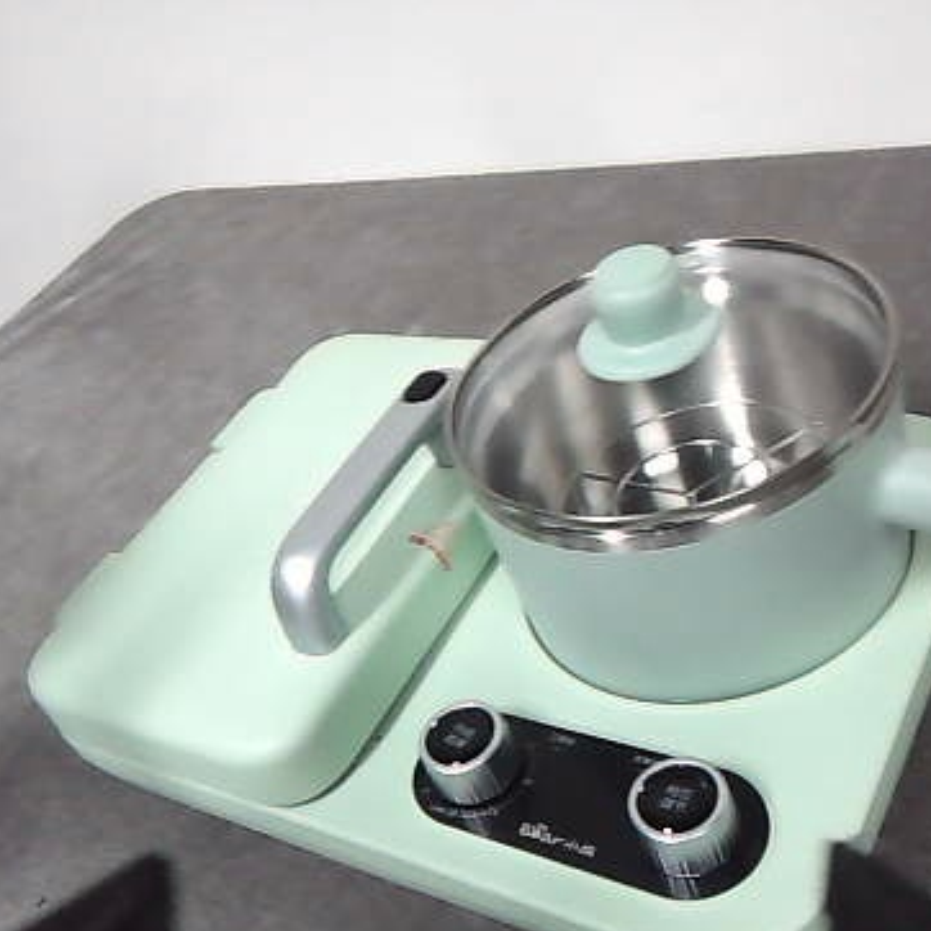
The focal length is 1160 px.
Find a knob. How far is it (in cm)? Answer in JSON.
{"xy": [682, 811], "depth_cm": 36.6}
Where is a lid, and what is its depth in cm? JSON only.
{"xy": [682, 387], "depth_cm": 40.0}
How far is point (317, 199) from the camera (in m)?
0.965
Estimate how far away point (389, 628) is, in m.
0.453
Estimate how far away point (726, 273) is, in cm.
42.2
